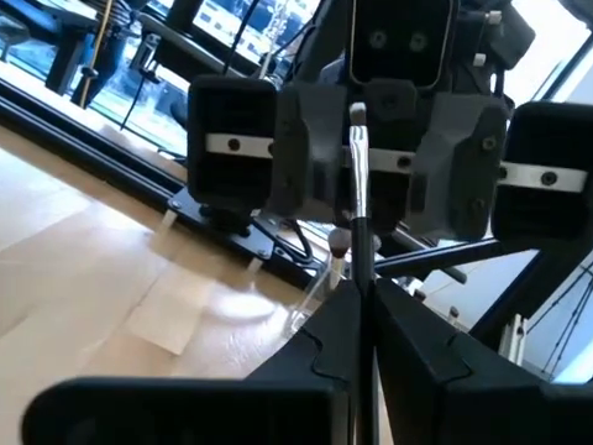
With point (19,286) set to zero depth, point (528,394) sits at -0.236 m.
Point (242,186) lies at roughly 0.203 m from the camera.
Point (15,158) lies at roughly 0.397 m from the camera.
